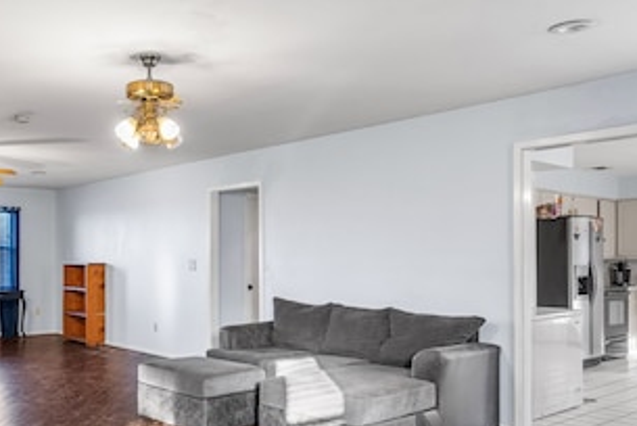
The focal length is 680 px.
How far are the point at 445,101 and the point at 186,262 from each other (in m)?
4.00

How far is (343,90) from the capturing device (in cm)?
484

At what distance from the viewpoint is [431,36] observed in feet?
12.4

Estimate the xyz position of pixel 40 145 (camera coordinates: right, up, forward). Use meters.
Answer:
(-2.75, 0.68, 6.42)

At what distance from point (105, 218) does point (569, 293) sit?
5.94 m

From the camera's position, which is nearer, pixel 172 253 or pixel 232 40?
pixel 232 40

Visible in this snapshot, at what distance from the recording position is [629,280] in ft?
32.5

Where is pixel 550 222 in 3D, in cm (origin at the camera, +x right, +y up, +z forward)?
(229, -11, 765)

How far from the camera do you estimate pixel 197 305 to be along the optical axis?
26.2 ft

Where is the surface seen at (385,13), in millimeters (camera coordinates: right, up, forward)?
(286, 935, 3395)

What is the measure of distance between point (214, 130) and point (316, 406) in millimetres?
2751

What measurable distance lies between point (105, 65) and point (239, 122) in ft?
6.30

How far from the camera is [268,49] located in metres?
3.82

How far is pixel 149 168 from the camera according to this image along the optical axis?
8.43m

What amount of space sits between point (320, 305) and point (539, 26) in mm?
3290

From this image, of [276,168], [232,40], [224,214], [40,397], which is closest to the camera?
[232,40]

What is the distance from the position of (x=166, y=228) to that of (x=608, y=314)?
214 inches

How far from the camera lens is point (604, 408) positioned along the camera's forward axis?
633 centimetres

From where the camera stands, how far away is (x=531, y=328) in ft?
17.2

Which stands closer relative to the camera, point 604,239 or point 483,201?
point 483,201

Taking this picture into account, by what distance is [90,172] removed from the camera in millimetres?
8596

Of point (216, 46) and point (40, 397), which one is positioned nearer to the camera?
point (216, 46)

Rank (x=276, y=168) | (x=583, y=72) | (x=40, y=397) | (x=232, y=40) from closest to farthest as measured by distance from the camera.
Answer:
(x=232, y=40) < (x=583, y=72) < (x=40, y=397) < (x=276, y=168)
